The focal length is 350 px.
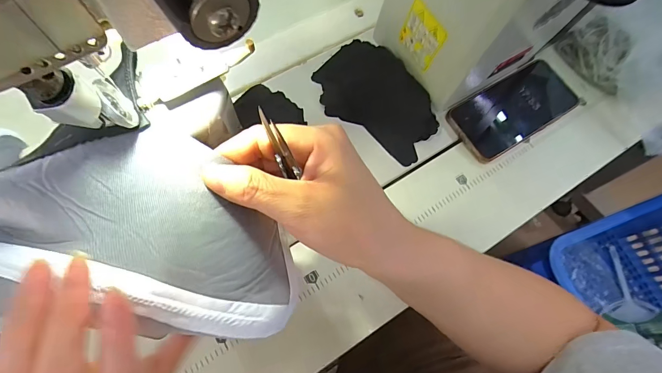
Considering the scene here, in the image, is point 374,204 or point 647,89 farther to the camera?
point 647,89

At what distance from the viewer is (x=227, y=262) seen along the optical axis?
0.653ft

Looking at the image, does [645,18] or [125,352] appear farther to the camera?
[645,18]

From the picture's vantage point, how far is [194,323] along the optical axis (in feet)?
0.636

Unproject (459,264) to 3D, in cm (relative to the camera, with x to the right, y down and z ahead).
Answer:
(8.2, 5.0, 22.6)

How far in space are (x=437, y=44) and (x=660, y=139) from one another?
0.965ft

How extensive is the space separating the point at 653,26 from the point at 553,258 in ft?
1.069

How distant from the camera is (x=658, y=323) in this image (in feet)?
2.663

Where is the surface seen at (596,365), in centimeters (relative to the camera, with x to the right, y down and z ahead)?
(18.0, 12.1, 23.9)

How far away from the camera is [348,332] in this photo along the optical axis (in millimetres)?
335

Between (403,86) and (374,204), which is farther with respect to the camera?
(403,86)

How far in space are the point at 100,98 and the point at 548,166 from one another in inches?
16.14

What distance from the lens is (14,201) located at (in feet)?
0.626

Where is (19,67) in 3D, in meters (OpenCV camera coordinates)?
(-0.101, -0.039, 0.114)

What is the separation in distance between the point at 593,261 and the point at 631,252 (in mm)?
108

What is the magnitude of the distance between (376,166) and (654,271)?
870 millimetres

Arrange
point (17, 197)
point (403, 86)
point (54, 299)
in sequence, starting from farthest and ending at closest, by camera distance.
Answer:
point (403, 86), point (17, 197), point (54, 299)

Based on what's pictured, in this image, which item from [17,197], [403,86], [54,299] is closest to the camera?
[54,299]

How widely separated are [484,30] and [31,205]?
0.341m

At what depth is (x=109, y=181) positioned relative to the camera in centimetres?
19.6

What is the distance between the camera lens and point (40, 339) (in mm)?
154

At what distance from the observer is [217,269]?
0.196m

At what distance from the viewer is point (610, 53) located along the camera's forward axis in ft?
1.407
